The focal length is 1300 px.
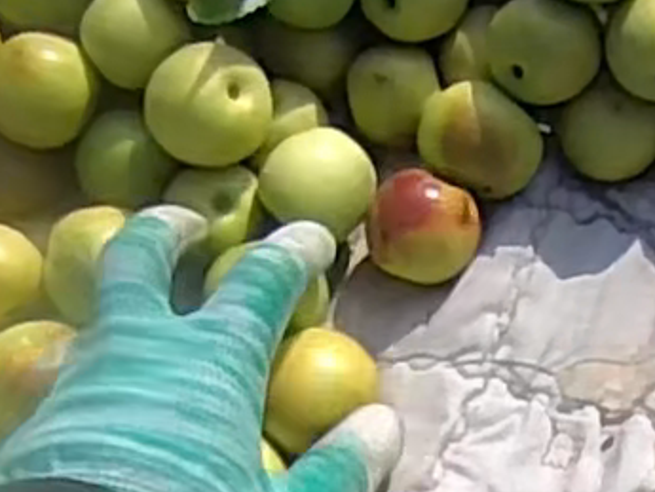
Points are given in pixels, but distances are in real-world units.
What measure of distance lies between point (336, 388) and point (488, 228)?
8.0 cm

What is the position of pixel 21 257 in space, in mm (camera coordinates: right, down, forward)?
(-98, 4, 426)

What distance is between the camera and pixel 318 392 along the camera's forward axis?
0.374 meters

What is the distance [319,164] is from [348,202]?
0.015 metres

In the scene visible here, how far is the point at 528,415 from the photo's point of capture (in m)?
0.392

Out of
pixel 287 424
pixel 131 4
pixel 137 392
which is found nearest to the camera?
pixel 137 392

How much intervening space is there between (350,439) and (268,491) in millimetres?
37

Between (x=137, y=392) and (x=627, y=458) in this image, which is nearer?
(x=137, y=392)

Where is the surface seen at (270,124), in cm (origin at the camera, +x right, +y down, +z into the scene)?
(-1.8, -3.8, 41.2)

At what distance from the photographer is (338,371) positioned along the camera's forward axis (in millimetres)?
378

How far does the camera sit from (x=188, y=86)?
39.2cm

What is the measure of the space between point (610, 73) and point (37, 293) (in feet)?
0.642

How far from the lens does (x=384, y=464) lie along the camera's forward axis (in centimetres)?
36.2

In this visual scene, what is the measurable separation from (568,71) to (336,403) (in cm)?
12.7

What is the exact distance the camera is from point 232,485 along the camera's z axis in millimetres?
321

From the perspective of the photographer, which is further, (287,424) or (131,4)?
(131,4)

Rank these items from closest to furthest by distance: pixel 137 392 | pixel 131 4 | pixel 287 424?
pixel 137 392
pixel 287 424
pixel 131 4

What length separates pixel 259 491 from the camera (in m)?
0.326

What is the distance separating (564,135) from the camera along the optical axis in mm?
417

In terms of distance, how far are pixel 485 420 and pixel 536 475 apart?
0.88 inches

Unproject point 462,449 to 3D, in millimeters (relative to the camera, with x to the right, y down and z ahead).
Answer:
(40, 60, 385)

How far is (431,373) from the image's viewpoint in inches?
15.56

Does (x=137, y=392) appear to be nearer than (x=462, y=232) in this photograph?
Yes
